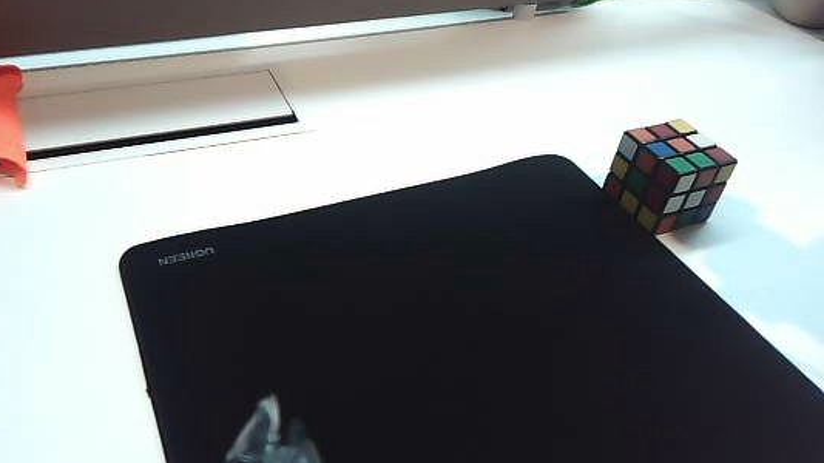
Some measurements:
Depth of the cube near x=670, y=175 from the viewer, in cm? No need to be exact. 49 cm.
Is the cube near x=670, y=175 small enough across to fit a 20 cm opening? Yes.
